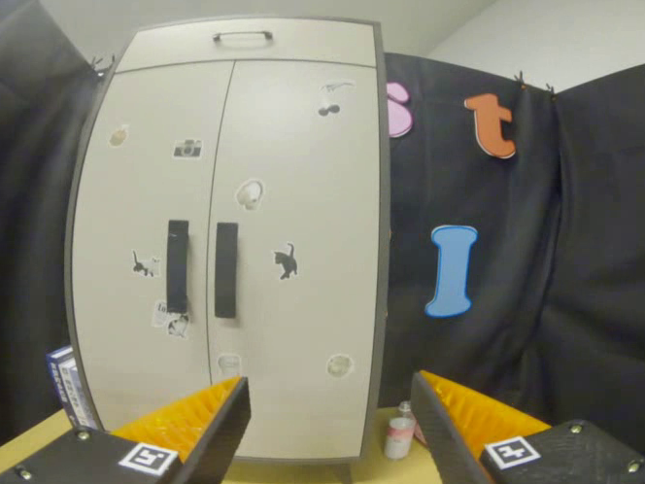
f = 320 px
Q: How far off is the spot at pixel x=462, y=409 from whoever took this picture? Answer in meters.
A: Approximately 0.106 meters.
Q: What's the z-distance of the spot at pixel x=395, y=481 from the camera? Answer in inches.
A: Approximately 20.5 inches.
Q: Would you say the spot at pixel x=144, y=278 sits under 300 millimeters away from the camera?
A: Nope.
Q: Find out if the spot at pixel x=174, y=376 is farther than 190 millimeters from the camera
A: Yep.
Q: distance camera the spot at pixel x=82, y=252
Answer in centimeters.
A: Approximately 43.9 centimeters.
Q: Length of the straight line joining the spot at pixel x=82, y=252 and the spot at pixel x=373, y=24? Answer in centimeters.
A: Approximately 78.9 centimeters.
